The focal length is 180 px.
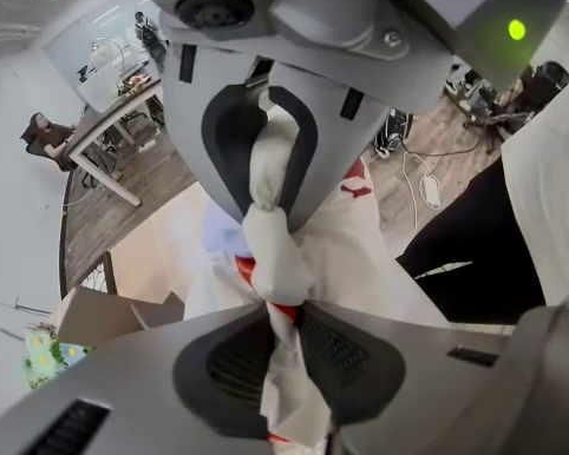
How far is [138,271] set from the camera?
265 millimetres

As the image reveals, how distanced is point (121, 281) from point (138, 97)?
42.29 inches

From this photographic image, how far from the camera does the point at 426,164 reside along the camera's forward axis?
3.616 ft

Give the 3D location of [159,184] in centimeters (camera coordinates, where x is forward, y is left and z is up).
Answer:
(134.0, 109.2, 36.8)

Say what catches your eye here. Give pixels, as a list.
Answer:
- laundry [269,236]

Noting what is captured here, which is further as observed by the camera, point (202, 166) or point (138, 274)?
point (138, 274)

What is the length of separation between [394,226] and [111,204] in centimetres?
243.4

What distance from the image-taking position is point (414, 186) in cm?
105.2

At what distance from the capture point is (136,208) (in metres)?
1.292

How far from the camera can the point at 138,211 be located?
1271mm

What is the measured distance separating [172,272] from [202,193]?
151 millimetres

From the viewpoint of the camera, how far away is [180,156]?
1430mm

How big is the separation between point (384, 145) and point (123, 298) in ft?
4.757

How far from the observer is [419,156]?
1.131m

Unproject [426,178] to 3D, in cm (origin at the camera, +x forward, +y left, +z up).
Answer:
(105.8, -101.9, 33.5)

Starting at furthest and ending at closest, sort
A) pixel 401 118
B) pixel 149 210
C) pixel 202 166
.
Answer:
pixel 149 210, pixel 401 118, pixel 202 166

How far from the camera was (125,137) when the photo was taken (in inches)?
63.09

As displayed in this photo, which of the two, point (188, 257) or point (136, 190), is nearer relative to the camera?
point (188, 257)
